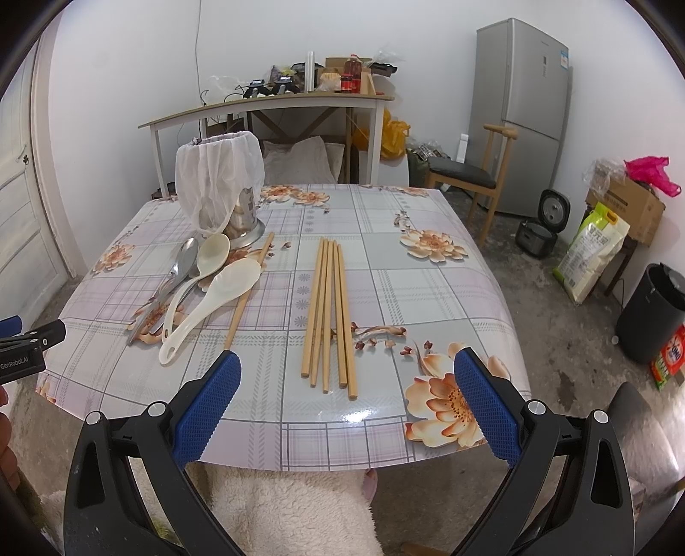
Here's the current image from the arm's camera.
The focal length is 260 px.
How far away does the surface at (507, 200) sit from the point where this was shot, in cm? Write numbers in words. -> One hundred seventy-three centimetres
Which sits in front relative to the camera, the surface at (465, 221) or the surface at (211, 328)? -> The surface at (211, 328)
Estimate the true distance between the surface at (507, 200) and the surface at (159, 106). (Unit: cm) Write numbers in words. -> Two hundred eighty-four centimetres
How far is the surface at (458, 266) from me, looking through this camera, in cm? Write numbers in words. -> Thirty-six centimetres
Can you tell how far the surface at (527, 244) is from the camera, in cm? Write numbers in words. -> One hundred thirty-three centimetres
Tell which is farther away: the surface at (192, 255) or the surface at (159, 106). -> The surface at (159, 106)
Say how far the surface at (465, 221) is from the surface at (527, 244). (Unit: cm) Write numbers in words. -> Forty-six centimetres
